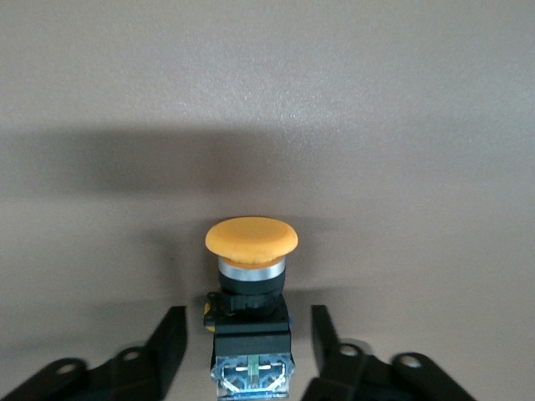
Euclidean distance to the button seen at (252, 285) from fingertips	0.044 m.
